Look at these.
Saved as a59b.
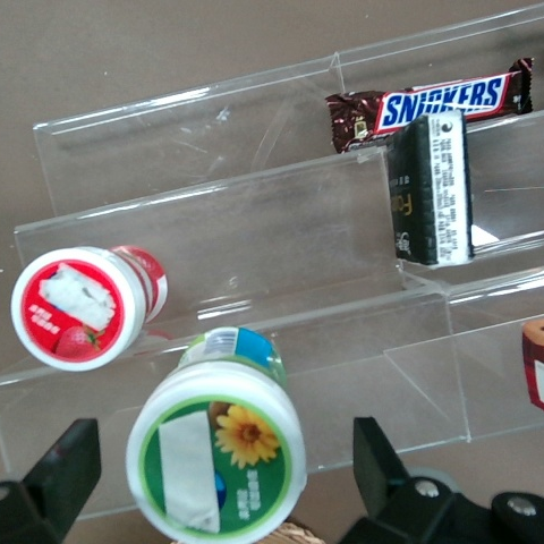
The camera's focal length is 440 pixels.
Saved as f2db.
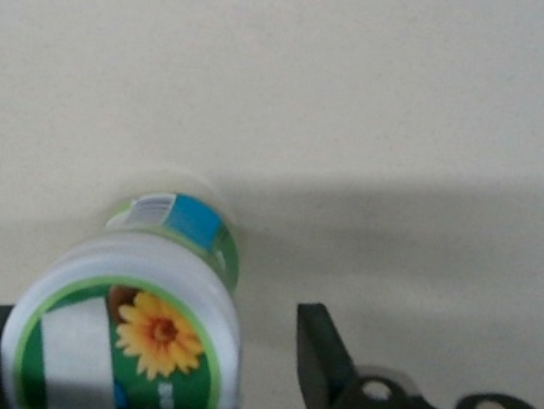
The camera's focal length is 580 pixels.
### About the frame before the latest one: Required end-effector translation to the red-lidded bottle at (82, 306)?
6.5 cm left, 3.4 cm up and 3.7 cm forward, relative to the hand.

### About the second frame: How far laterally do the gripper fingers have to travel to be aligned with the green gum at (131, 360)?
Maybe 0.4 cm left.

